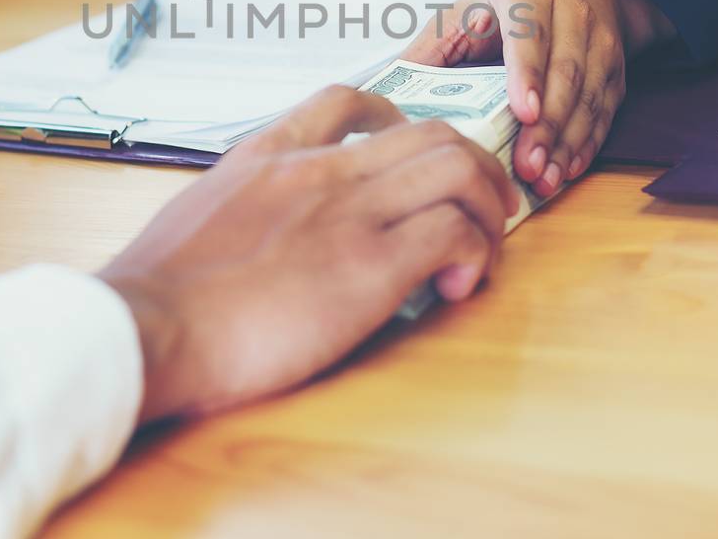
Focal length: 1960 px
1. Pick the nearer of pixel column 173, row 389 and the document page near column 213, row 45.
Pixel column 173, row 389
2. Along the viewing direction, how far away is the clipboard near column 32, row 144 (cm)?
89.9 centimetres
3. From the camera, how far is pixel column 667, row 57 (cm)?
91.3 centimetres
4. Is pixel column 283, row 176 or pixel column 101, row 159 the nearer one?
Pixel column 283, row 176
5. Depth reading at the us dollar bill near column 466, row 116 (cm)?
79.3 centimetres
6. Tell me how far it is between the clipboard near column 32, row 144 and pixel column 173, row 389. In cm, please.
25.2 centimetres
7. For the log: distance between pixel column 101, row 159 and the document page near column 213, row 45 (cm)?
12.7 centimetres
